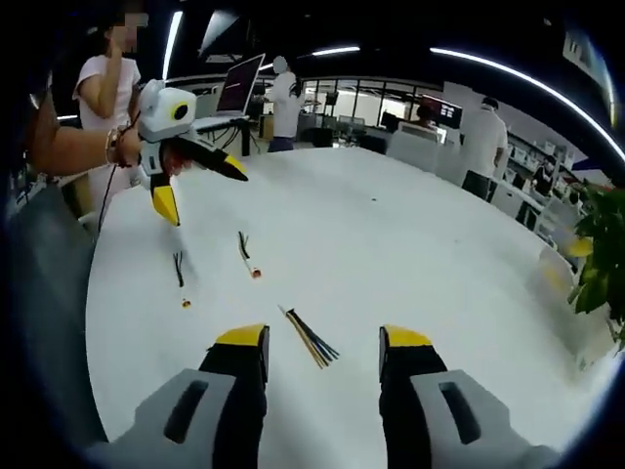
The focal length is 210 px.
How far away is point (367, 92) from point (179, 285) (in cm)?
594.4

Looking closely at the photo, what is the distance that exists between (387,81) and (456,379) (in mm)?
5920

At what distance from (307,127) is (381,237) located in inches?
180.70

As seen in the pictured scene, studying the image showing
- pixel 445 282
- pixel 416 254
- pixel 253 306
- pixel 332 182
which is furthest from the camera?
pixel 332 182

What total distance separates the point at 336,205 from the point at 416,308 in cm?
26.3

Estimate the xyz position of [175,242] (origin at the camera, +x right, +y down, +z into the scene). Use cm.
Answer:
(-22.3, 0.8, 26.5)

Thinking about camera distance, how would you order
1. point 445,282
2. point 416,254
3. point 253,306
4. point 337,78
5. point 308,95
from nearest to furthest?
point 253,306 < point 445,282 < point 416,254 < point 337,78 < point 308,95

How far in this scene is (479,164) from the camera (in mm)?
1642

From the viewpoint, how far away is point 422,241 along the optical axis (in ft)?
1.14

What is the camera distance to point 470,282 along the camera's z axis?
26.4cm

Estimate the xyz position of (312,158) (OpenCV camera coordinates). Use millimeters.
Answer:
(-27, -296, 739)

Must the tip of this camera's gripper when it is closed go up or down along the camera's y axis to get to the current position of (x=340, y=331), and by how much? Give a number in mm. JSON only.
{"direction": "down", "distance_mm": 39}

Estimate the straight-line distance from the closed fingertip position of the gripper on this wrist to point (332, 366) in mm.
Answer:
68

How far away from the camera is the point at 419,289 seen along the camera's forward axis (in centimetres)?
24.7

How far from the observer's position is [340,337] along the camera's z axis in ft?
0.61

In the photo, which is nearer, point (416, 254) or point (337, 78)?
point (416, 254)

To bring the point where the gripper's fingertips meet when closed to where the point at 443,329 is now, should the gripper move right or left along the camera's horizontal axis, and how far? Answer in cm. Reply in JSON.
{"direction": "right", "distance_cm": 13.6}

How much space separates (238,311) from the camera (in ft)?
0.64

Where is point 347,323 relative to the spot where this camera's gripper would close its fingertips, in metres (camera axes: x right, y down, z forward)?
(0.018, 0.034, 0.071)

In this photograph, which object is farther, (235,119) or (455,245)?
(235,119)

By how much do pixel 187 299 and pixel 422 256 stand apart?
1.124ft

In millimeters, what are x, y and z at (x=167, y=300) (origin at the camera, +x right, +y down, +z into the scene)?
(-175, 73, 183)

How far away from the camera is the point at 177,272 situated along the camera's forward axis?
219 mm

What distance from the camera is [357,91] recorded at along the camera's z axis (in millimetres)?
4402

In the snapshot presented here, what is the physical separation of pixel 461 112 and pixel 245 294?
366.4 cm

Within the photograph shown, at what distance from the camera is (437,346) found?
0.579 feet

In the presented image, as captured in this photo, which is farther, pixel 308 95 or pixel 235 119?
pixel 308 95
